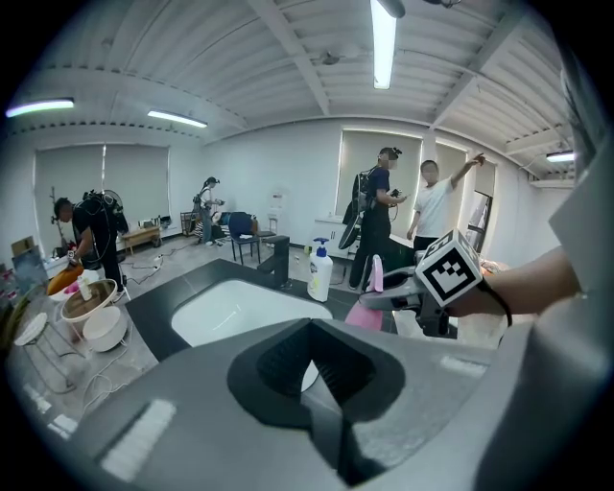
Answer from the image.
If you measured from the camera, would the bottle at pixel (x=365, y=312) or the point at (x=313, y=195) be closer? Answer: The bottle at pixel (x=365, y=312).
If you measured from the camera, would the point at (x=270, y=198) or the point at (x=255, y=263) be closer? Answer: The point at (x=255, y=263).
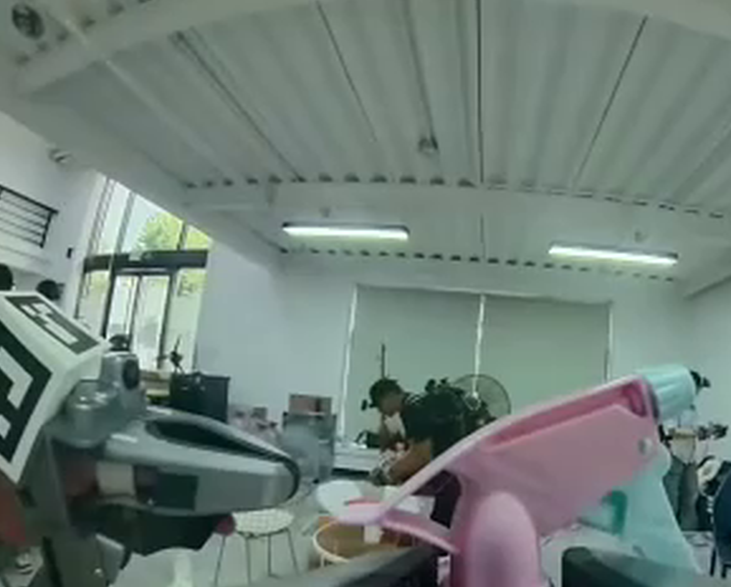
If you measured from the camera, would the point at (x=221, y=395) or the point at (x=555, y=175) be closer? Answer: The point at (x=555, y=175).
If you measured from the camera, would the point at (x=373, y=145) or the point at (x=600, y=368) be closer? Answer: The point at (x=373, y=145).
